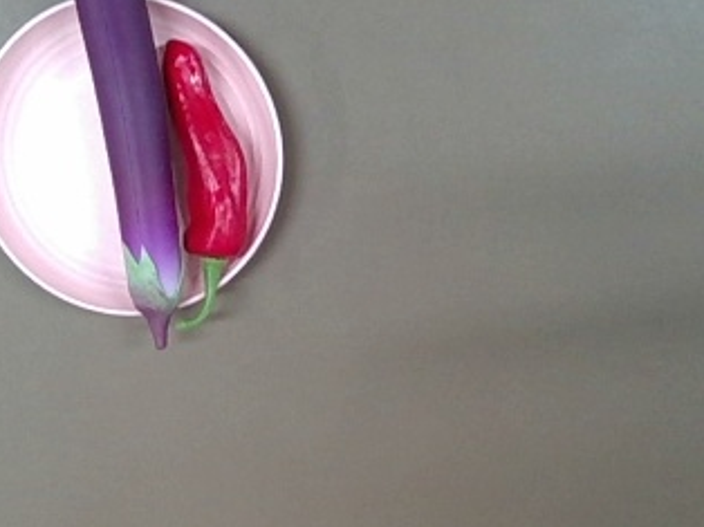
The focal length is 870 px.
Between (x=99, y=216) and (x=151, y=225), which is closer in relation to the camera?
(x=151, y=225)

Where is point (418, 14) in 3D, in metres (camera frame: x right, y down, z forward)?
(0.040, -0.154, 0.567)

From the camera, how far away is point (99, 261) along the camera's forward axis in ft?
1.875

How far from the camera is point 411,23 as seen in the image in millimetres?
568

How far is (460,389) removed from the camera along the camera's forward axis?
608 millimetres

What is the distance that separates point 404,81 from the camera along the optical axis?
1.881ft

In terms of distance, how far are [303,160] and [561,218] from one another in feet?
0.572

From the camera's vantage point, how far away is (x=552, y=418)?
61.5cm

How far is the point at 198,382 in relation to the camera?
597 millimetres

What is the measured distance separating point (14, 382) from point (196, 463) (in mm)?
140

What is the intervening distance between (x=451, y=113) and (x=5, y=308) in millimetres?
326

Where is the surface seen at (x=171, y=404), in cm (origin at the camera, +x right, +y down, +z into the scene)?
(-12.7, 9.9, 59.8)

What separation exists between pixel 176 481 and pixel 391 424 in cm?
16.0

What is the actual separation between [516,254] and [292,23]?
20.9 centimetres

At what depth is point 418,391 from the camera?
607mm

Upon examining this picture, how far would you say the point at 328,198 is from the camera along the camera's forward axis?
0.582m

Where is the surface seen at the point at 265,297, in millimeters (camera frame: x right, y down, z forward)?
(-59, 23, 590)

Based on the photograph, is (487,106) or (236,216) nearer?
(236,216)

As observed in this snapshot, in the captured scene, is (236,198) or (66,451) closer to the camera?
(236,198)

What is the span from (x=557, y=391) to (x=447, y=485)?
10.2cm

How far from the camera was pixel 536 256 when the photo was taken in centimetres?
59.6
